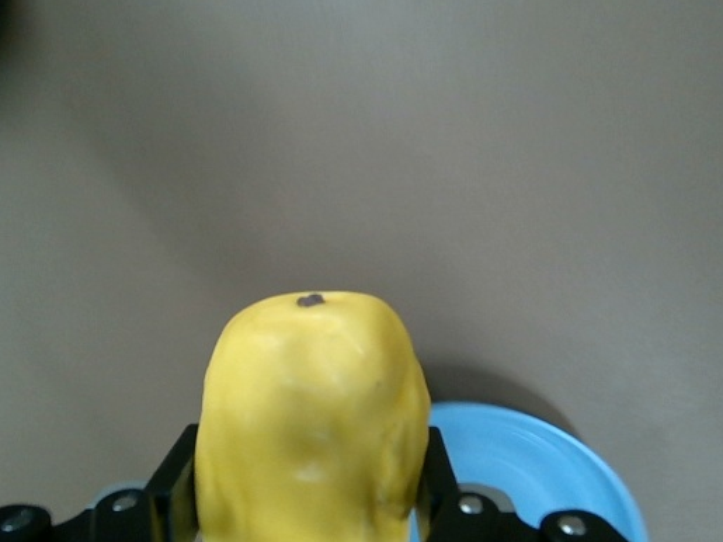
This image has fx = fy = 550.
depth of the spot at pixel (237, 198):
29.4cm
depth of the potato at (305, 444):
12.5cm
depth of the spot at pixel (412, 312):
30.2cm
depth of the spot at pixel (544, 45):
26.9cm
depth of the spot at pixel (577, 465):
30.4cm
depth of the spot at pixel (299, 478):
12.6cm
